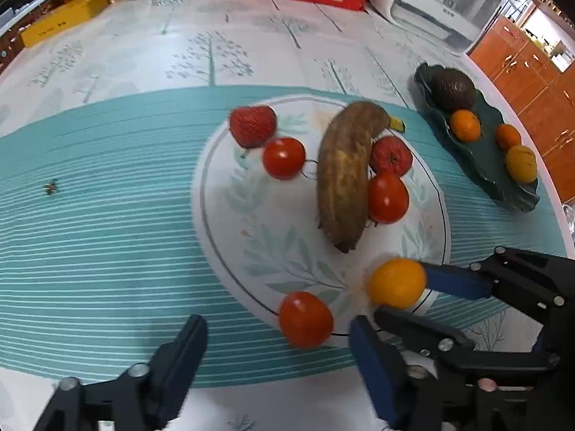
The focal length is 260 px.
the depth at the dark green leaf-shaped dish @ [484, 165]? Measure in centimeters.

21.8 centimeters.

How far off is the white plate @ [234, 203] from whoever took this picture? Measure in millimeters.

157 millimeters.

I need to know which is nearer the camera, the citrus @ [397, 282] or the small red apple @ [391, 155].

The citrus.

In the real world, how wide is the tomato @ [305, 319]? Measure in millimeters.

26 millimeters.

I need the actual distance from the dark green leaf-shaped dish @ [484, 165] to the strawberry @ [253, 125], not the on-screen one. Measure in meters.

0.268 meters.

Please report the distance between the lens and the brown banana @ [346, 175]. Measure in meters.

0.142 meters.

